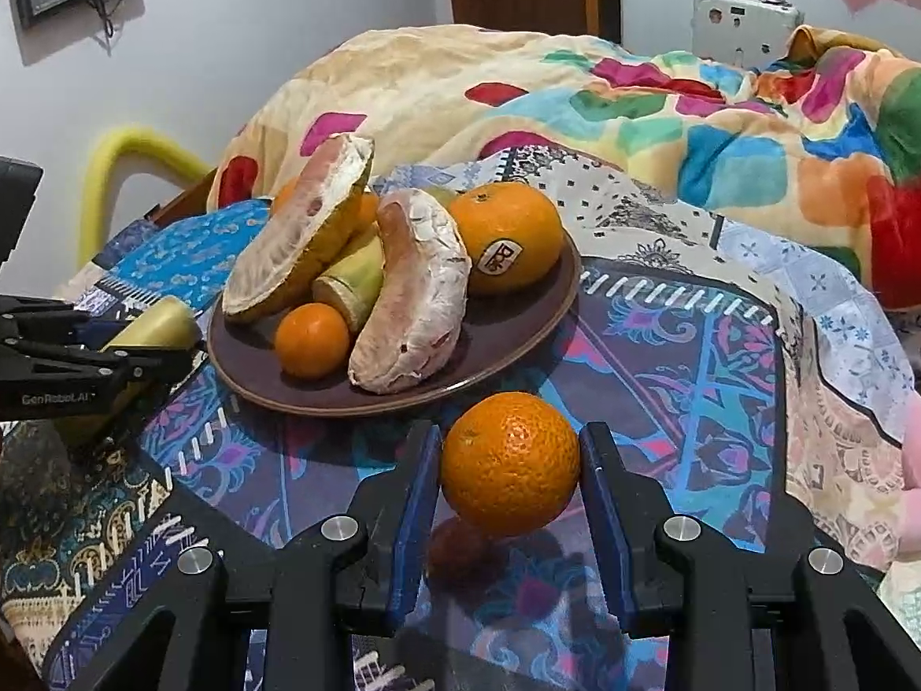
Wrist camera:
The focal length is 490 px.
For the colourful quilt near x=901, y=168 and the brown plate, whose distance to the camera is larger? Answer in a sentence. The colourful quilt is further away.
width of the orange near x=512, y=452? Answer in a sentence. My estimate is 3.3 cm.
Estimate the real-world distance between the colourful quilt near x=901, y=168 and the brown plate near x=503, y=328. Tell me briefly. Best guess: 53.0 cm.
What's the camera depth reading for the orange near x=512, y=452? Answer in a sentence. Its depth is about 10.6 cm.
